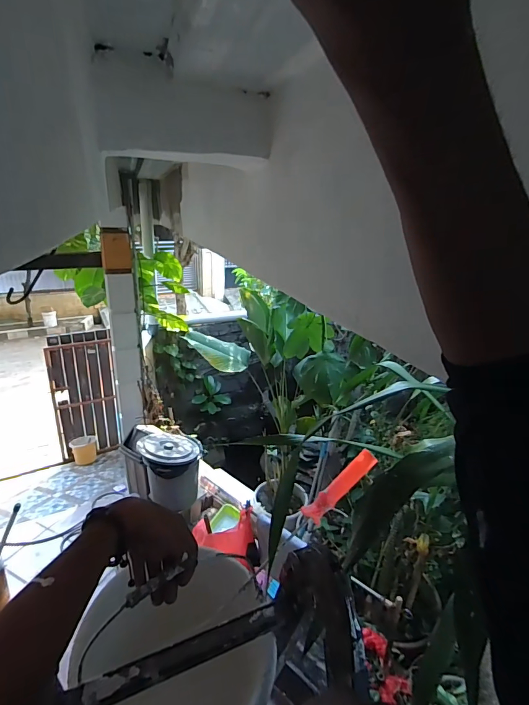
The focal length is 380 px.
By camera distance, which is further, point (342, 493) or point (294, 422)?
point (294, 422)

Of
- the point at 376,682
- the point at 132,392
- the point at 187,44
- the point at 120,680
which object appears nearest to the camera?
the point at 376,682

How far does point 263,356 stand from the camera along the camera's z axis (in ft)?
7.69

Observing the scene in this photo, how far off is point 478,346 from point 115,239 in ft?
8.35

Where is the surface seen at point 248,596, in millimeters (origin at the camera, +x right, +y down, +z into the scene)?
(-27, 408, 641)

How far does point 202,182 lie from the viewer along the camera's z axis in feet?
5.10

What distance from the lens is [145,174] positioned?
234.7 centimetres

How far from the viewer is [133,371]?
105.85 inches

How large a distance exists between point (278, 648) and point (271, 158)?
92.7cm

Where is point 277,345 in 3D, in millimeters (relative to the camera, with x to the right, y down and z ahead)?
(80, -52, 2385)

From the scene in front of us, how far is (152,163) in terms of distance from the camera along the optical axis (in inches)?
88.26

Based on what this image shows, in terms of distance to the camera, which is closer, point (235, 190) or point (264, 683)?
point (264, 683)

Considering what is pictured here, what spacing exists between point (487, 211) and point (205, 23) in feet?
1.75

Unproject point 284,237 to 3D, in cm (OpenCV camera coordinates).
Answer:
(4.4, -25.7, 84.4)

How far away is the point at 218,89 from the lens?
80.8 centimetres

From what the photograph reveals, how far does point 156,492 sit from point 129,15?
237.1 cm

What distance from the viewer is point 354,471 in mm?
659

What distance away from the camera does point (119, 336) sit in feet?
8.51

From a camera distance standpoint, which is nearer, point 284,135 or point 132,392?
point 284,135

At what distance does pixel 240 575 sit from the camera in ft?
2.16

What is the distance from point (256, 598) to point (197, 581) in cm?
10.8

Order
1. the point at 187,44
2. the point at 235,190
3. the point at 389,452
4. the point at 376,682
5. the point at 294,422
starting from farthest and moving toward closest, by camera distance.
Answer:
the point at 294,422 > the point at 235,190 > the point at 389,452 > the point at 187,44 > the point at 376,682

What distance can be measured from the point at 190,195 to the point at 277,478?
1715 mm
